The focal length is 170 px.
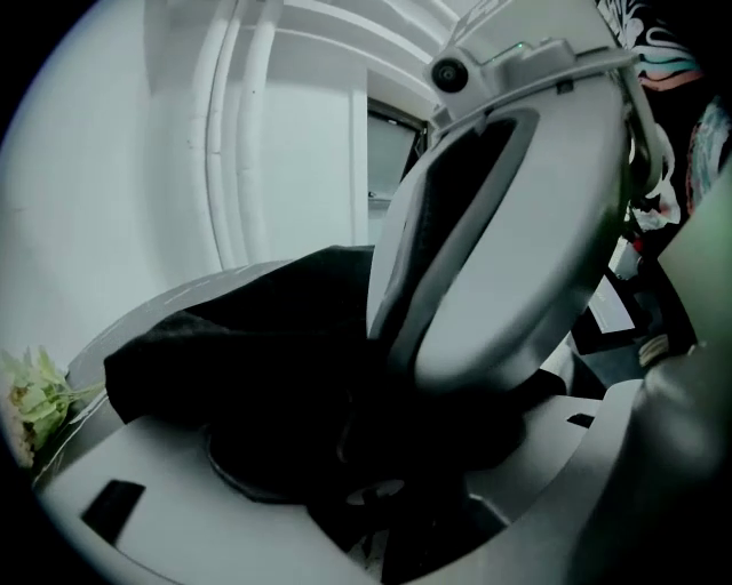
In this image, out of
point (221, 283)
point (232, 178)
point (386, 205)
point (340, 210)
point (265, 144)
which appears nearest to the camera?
point (221, 283)

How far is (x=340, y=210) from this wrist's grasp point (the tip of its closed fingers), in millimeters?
922

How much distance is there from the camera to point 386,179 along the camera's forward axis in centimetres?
140.5

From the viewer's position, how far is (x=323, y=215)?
0.82 m

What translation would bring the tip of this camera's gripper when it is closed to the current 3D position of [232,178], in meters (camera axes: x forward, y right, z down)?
(0.316, -0.461, -0.435)

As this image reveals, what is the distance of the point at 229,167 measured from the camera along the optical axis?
402mm

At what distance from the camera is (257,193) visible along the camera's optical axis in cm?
49.0

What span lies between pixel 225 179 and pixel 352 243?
0.71 metres

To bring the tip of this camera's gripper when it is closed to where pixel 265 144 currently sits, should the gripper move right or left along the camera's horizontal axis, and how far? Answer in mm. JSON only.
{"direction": "left", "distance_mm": 438}

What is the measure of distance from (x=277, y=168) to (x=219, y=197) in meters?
0.30

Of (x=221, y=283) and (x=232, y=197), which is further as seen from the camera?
(x=232, y=197)

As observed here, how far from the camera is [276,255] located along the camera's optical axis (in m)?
0.73

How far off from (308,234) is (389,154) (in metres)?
1.14

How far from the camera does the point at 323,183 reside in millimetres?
755

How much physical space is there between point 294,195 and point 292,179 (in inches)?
2.91

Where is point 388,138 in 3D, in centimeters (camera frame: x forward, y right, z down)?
(117.3, 16.8, -130.8)

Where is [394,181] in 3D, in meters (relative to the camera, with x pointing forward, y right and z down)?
(1.441, 0.238, -1.045)

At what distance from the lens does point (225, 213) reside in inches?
17.81

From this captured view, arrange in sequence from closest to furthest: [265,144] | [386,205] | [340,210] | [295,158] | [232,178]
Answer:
[232,178], [265,144], [295,158], [340,210], [386,205]

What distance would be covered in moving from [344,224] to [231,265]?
0.61 meters

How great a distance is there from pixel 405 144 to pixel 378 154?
12.14 inches

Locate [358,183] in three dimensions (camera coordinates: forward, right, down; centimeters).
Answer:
(86.3, -5.5, -60.8)

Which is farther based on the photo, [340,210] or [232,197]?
[340,210]

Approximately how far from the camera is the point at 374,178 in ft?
4.45

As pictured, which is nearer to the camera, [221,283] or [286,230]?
[221,283]

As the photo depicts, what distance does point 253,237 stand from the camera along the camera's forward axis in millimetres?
532
